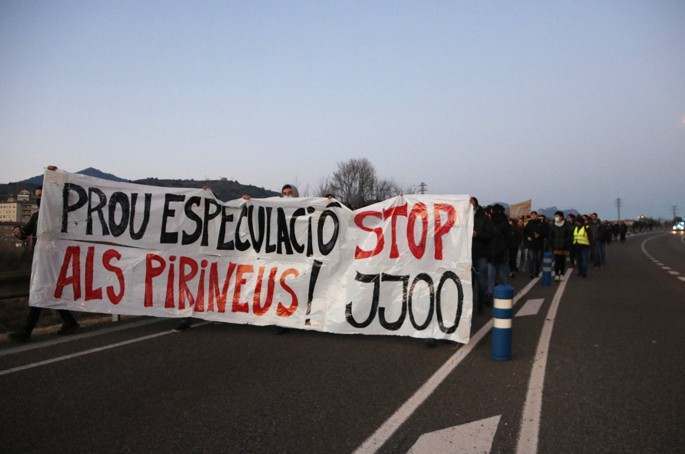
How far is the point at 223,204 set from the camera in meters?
7.39

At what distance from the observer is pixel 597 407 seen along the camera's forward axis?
4.18 meters

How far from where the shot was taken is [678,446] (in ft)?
11.2

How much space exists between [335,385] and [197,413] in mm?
1307

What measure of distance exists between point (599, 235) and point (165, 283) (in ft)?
55.9

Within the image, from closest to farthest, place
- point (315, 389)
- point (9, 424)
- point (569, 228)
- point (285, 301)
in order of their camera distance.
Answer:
point (9, 424)
point (315, 389)
point (285, 301)
point (569, 228)

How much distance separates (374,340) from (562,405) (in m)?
2.74

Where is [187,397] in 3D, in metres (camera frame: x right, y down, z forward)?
(-1.36, 1.50, 4.38)

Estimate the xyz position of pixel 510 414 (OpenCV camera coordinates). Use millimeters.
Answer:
(1355, 1518, 4027)

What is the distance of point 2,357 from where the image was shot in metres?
5.65

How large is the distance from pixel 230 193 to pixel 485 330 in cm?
959

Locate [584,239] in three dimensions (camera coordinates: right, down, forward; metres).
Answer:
(7.34, 0.39, 15.12)

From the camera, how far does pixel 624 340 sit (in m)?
6.62

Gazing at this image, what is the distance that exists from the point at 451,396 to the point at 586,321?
461 centimetres

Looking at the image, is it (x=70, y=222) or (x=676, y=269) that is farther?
(x=676, y=269)

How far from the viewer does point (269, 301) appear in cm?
694

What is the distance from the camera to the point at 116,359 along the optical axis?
5578 millimetres

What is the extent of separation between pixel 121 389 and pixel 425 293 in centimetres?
362

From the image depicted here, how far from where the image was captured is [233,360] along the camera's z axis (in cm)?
562

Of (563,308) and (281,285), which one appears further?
(563,308)

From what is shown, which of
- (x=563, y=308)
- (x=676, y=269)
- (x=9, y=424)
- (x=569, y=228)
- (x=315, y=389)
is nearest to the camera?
(x=9, y=424)

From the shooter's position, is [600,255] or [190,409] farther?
[600,255]

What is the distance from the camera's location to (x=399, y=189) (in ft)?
238
